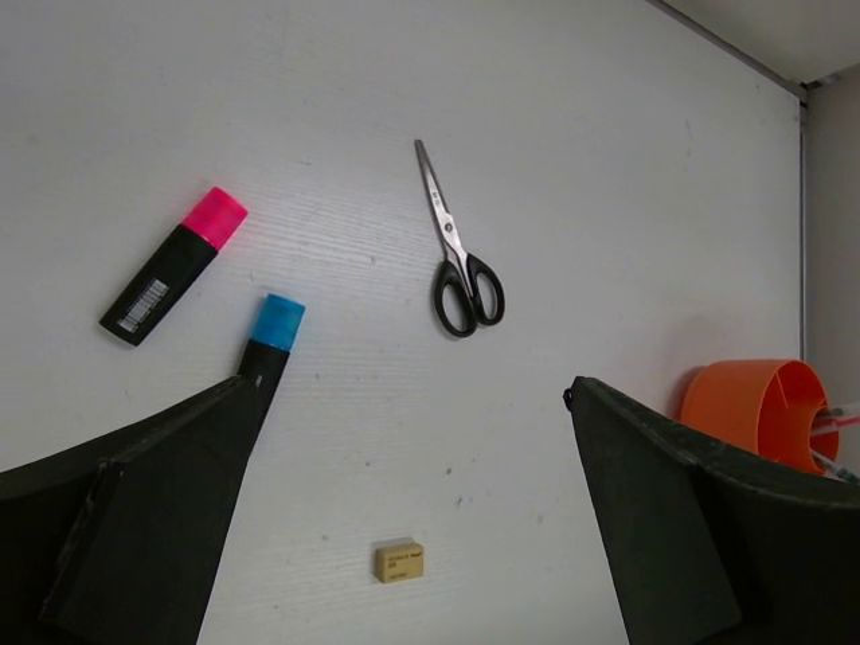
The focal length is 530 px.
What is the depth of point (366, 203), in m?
0.38
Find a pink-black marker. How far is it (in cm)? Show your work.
Pixel: (176, 266)
Endpoints: (115, 335), (234, 197)
Span in pixels = sqrt((234 - 115)**2 + (335 - 197)**2) = 182 px
Real span ~ 10.5 cm
Depth = focal length * real span / span in pixels = 530 * 10.5 / 182 = 30.6 cm
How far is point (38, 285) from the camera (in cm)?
28.0
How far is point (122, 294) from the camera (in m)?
0.29
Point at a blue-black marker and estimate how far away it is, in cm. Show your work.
Pixel: (269, 343)
Endpoints: (245, 348), (285, 362)
Span in pixels = sqrt((285 - 245)**2 + (362 - 348)**2) = 42 px
Real span ~ 2.6 cm
Depth = focal length * real span / span in pixels = 530 * 2.6 / 42 = 32.8 cm
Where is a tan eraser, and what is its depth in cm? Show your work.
Pixel: (399, 561)
Endpoints: (372, 560), (423, 560)
Span in pixels = 423 - 372 = 51 px
Real span ~ 3.7 cm
Depth = focal length * real span / span in pixels = 530 * 3.7 / 51 = 38.5 cm
